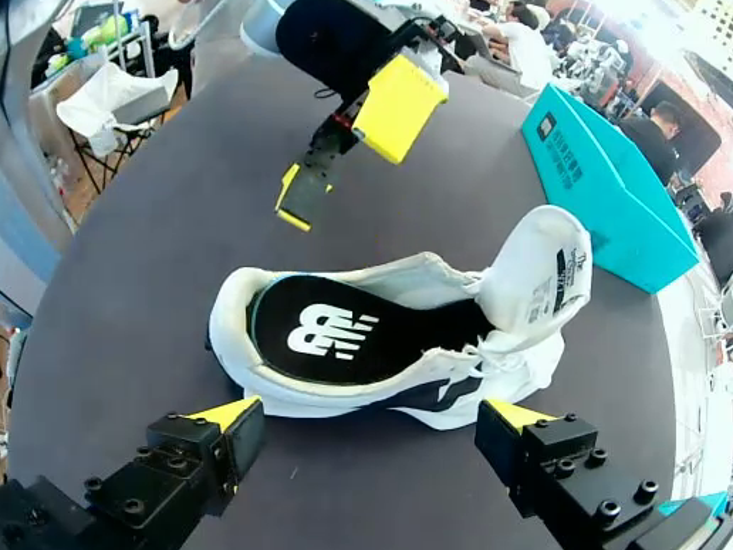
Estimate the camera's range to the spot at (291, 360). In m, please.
Looks like 0.149m.
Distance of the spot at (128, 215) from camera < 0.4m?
Yes.
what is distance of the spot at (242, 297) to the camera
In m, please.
Depth: 0.137m.
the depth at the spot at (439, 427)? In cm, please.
Depth: 21.4cm.
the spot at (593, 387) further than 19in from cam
No.
